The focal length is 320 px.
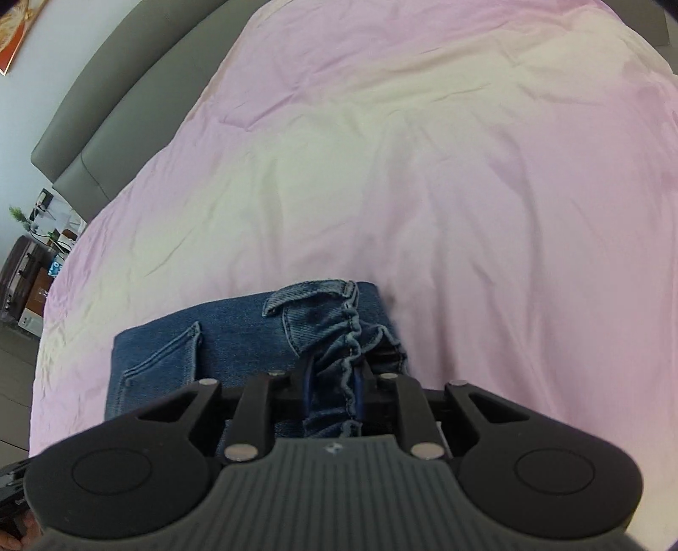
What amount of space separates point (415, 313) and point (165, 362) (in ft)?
0.60

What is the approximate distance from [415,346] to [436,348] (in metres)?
0.01

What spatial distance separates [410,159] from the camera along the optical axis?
0.26m

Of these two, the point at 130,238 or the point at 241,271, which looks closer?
the point at 241,271

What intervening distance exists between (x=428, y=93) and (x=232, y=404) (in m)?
0.34

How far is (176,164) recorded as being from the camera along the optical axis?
56.3cm

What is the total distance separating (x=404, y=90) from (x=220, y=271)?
292 mm

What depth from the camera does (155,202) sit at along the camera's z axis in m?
0.54

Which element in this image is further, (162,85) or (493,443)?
(162,85)

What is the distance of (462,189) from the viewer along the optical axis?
0.22 m

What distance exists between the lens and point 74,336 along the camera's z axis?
55.0 centimetres

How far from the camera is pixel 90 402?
0.39 metres

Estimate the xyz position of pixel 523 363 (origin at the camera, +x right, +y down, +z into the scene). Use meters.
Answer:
(0.104, 0.045, 0.152)

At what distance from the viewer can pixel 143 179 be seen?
0.64 metres

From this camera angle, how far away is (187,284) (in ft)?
1.15

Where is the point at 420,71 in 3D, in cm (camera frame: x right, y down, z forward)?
(9.6, -25.4, 30.4)
